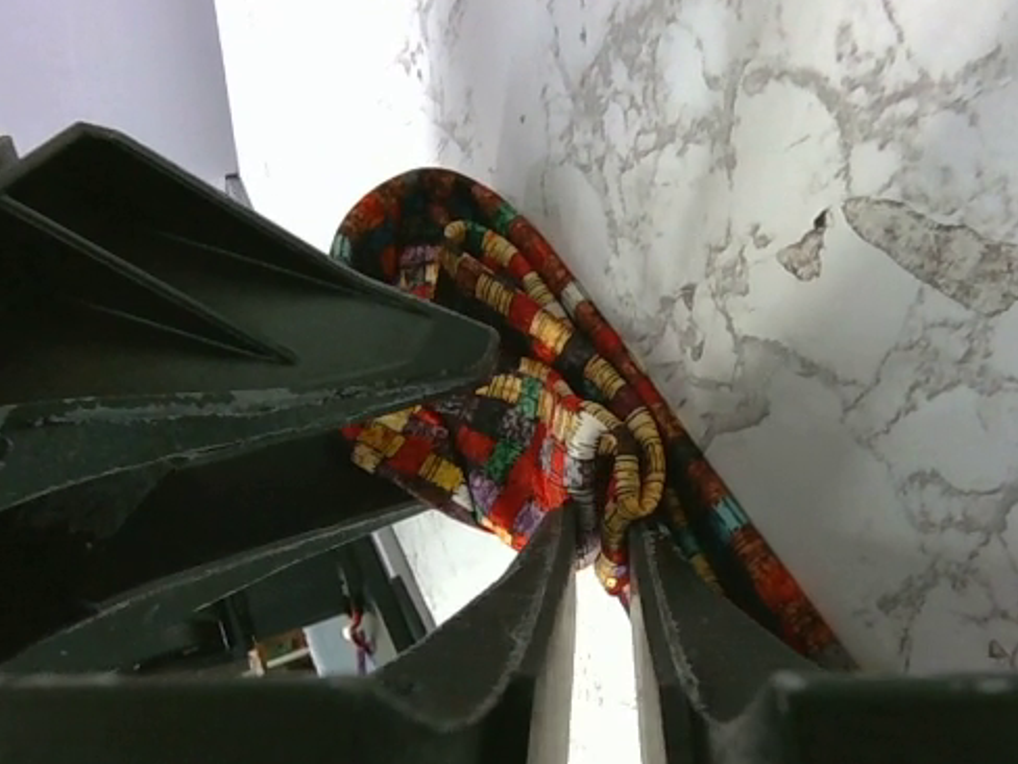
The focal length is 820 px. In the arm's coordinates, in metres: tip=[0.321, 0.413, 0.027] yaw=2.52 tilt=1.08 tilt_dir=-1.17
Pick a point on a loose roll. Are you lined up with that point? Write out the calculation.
Loose roll: at (545, 424)
Going straight down, the gripper lands at: (603, 526)
Error right in the picture ≈ -0.014 m
Error up in the picture ≈ 0.016 m
Picture right, in the arm's axes = (cos(yaw), sin(yaw)) = (cos(2.52), sin(2.52)) = (-0.813, 0.582)
Picture up, in the arm's axes = (-sin(yaw), cos(yaw)) = (-0.582, -0.813)
Move = error right * picture right + error up * picture up = -0.014 * (-0.813, 0.582) + 0.016 * (-0.582, -0.813) = (0.002, -0.021) m
Goal = tip + move = (0.321, 0.413) + (0.002, -0.021) = (0.323, 0.392) m
Distance to move = sqrt(0.002^2 + (-0.021)^2) = 0.021 m
Lined up (within 0.02 m)? 0.021 >= 0.02, so no
